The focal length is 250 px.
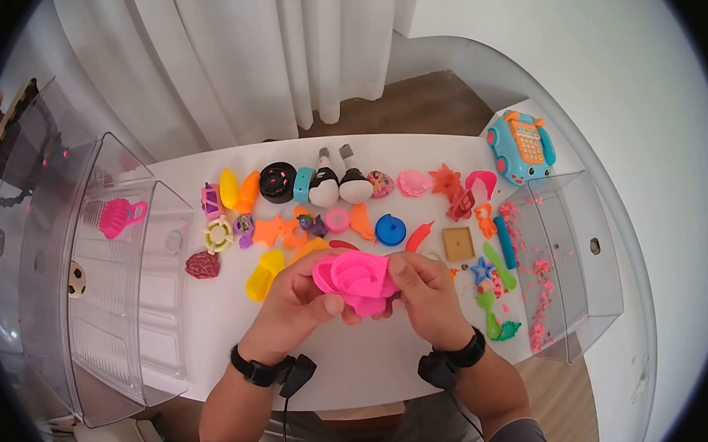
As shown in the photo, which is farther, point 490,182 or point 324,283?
point 490,182

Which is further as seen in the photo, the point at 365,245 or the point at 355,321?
the point at 365,245

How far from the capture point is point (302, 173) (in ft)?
1.222

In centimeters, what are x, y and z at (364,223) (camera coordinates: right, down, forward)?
(1.6, 0.4, 39.6)

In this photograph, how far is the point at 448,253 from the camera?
15.26 inches

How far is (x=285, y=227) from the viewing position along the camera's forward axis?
383mm

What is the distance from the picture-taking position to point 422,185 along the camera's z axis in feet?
1.382

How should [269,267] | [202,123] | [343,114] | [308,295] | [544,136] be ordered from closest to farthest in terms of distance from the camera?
1. [308,295]
2. [269,267]
3. [544,136]
4. [202,123]
5. [343,114]

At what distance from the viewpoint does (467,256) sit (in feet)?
1.275

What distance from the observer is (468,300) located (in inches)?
14.46

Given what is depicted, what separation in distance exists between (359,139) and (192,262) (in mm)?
380

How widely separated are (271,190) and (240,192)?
57 mm

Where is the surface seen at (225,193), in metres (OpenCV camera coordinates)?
(-0.218, -0.046, 0.379)

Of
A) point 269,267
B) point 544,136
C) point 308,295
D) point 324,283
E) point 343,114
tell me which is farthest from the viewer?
point 343,114

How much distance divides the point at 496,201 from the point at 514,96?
132.1 cm

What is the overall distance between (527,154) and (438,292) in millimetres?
355

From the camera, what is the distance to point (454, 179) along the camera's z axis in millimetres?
426

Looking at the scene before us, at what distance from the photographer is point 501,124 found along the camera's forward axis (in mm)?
429

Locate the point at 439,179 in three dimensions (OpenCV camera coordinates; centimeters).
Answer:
(15.4, -7.5, 42.6)

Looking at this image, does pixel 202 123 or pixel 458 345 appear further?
pixel 202 123

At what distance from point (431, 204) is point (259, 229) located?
29.2 centimetres

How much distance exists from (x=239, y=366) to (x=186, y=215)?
286mm

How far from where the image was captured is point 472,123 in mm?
1322
